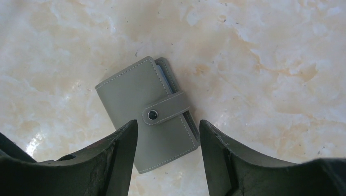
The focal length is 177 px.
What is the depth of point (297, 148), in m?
0.19
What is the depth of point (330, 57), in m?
0.18
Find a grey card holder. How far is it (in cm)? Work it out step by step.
Pixel: (139, 95)
Opposite edges: (127, 67), (175, 159)
Span in pixels = sqrt((175 - 127)^2 + (159 - 67)^2) = 104 px
Real span ≈ 10.5 cm
Distance from the camera = focal length * real span / span in pixels = 177 * 10.5 / 104 = 17.9 cm
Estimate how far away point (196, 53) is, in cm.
18.9
